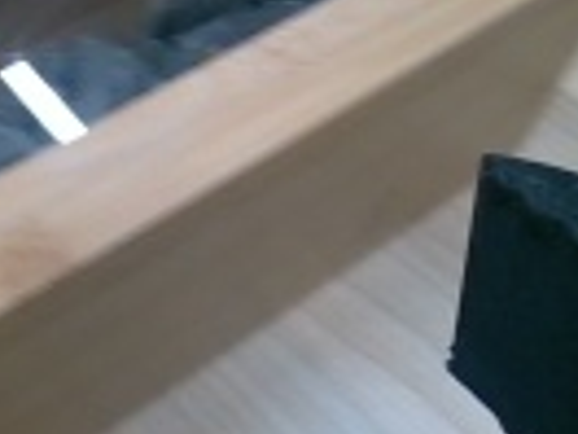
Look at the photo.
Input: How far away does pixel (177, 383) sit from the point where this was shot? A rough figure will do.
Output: I'd estimate 24 centimeters.
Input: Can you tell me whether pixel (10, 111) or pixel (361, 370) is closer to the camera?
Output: Pixel (10, 111) sits closer.
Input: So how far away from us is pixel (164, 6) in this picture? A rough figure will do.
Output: 25 centimeters, roughly.
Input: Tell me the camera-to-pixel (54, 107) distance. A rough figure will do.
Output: 22 centimeters from the camera.
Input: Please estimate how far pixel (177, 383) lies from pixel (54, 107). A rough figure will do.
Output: They're about 7 centimeters apart.
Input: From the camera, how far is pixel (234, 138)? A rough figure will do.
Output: Pixel (234, 138) sits about 18 centimeters away.
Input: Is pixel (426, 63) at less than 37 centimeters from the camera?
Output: Yes
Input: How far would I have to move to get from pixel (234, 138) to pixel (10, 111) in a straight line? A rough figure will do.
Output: ~7 centimeters
